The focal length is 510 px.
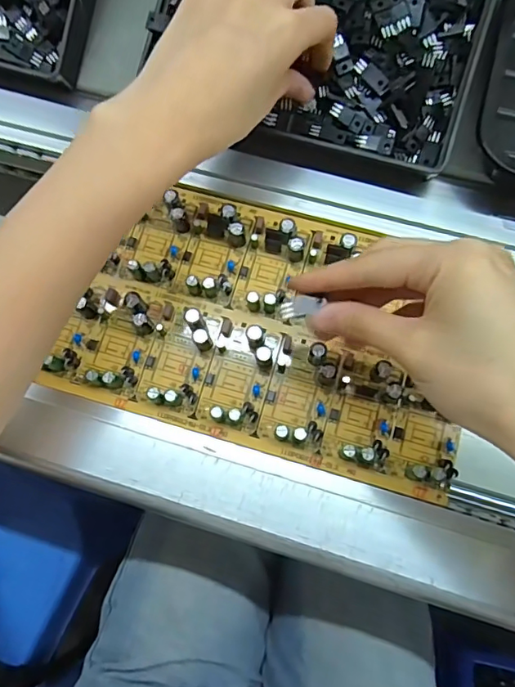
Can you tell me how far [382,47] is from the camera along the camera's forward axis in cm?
29.8

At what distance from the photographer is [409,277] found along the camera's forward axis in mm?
200

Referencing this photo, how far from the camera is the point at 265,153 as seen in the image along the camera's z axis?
13.28 inches

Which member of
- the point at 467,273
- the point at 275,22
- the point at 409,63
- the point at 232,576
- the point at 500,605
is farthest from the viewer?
the point at 232,576

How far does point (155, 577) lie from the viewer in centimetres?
42.9

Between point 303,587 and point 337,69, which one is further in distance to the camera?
point 303,587

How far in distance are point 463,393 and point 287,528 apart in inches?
5.25

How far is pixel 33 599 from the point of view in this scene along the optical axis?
0.544m

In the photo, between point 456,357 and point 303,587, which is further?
point 303,587

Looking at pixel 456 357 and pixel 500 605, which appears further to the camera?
pixel 500 605

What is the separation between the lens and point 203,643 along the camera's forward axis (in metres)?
0.420

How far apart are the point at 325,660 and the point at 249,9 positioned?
46.3cm

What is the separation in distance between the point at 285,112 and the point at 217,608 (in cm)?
38.6

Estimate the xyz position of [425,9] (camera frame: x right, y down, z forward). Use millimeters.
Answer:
(97, -193, 292)

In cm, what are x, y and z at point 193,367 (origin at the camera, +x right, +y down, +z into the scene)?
(-3.9, 1.5, 30.8)

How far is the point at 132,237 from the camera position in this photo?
0.329 metres

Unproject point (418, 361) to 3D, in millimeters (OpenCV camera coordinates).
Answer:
(63, 7, 197)

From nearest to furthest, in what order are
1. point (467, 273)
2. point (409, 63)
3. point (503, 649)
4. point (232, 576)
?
point (467, 273) < point (409, 63) < point (232, 576) < point (503, 649)

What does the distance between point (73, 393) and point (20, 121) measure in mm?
202

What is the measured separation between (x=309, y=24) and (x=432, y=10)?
0.330 ft

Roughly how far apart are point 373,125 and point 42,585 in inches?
21.76

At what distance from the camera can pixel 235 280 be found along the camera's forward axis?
0.320 m

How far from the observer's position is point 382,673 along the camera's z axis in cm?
40.4
